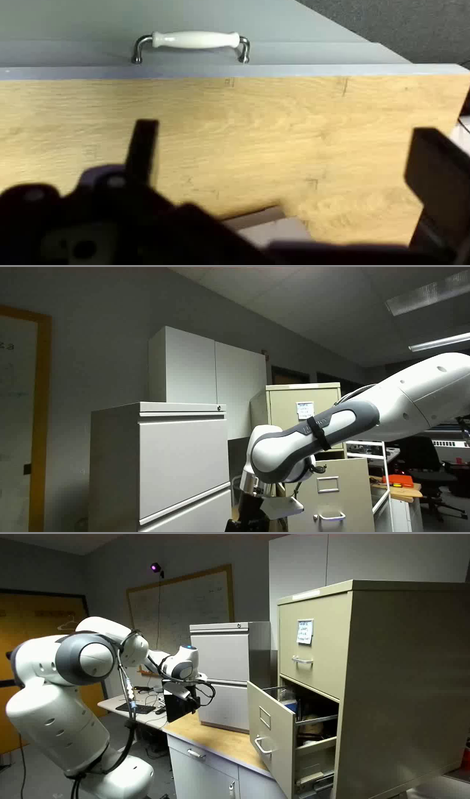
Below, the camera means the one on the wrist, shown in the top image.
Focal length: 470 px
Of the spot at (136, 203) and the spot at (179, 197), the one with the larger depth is the spot at (179, 197).
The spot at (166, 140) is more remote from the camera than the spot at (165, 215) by 309mm.
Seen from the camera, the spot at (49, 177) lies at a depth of 381mm.
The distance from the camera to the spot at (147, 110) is 386mm.
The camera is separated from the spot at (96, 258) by 116mm.
